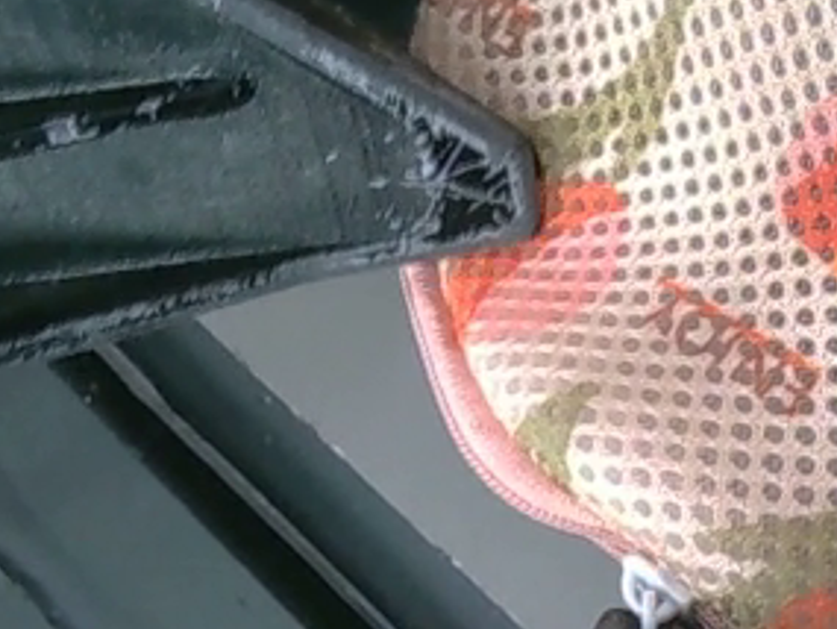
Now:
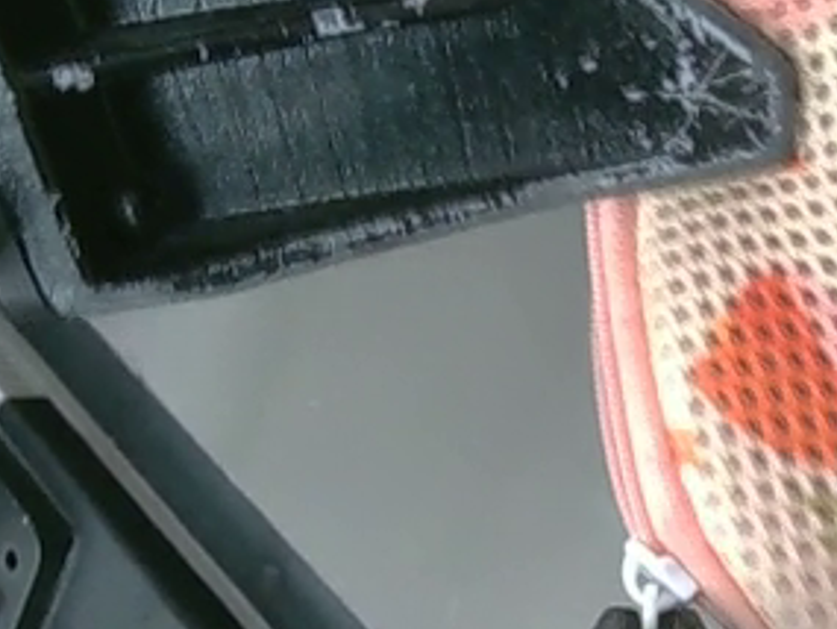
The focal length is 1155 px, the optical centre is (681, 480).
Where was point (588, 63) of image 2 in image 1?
moved
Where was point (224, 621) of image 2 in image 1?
[101, 371]
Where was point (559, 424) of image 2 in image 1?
hidden
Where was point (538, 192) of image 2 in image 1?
moved
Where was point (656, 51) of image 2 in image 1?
moved
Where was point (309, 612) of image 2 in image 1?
[183, 355]
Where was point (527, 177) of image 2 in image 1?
moved
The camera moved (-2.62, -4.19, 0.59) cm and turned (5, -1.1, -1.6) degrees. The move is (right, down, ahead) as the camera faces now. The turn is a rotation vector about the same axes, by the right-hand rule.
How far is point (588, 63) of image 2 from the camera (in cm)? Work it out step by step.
Match in image 1: it moved, so can't triangulate
Estimated depth: about 12.6 cm
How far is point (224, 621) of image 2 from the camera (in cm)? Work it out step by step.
Match in image 1: (101, 371)
Lens distortion: small
Without the rotation = (101, 371) rotated by (-5, 1.1, 1.6) degrees = (133, 457)
Shift in y = 457 - 621 = -164 px
Pixels from centre = 457 - 480 = -23 px
Depth = (focal length * move down - pixels from centre * move ahead) / shift = (1155 * (-4.19) - (-23) * 0.59) / (-164) = (-4839.45 - (-13.57)) / (-164) = -4825.88 / (-164) = 29.4 cm
